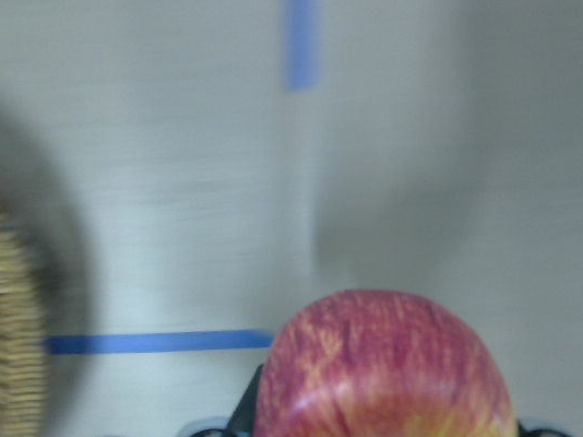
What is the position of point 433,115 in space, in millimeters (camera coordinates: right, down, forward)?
(66, -48, 234)

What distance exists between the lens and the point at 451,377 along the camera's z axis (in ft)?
0.357

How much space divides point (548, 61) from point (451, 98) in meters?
0.046

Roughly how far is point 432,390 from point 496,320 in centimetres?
15.8

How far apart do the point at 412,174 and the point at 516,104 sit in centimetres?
5.7

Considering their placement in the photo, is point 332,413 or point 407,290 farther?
point 407,290

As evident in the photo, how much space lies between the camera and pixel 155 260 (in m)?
0.255

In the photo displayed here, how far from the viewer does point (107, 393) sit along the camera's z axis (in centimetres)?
27.0

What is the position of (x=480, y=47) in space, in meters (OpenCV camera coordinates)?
(0.086, -0.077, 0.227)

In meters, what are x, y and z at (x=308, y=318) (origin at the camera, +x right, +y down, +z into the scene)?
(0.004, 0.025, 0.126)

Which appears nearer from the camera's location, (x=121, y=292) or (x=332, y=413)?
(x=332, y=413)

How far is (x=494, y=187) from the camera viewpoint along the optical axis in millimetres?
237

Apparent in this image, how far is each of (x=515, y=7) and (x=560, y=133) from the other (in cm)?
6.1

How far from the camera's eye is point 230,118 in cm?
24.3

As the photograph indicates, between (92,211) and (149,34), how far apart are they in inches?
3.47

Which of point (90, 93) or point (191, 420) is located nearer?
point (90, 93)

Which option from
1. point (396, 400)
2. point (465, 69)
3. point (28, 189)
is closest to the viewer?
point (396, 400)

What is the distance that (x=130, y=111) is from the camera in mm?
246

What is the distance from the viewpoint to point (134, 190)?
251 mm

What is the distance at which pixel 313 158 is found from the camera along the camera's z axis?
24.3 centimetres

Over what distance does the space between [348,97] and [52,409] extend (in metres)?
0.222

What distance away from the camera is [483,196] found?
23.8 centimetres

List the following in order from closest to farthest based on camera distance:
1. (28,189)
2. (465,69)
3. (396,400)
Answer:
(396,400) < (465,69) < (28,189)
